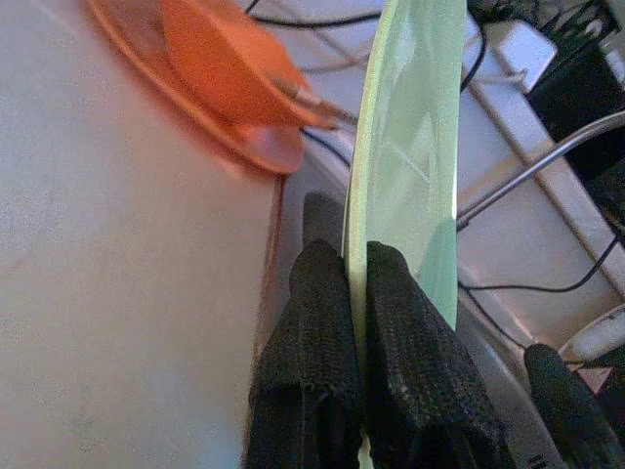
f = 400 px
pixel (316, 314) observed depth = 6.8 centimetres
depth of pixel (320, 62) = 47.6 centimetres
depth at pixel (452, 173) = 21.6 centimetres
